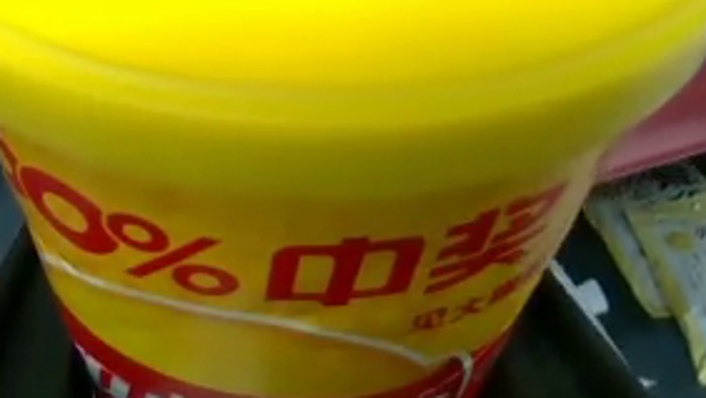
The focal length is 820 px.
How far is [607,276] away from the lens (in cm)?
83.4

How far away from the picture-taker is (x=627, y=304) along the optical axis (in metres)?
0.813

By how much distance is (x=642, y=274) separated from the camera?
2.702 ft

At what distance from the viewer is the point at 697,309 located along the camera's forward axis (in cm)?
77.9

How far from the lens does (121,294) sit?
0.066 m

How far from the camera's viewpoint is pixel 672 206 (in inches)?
33.88

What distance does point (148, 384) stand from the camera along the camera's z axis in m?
0.077

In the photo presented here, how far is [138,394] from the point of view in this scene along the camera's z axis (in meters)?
0.080
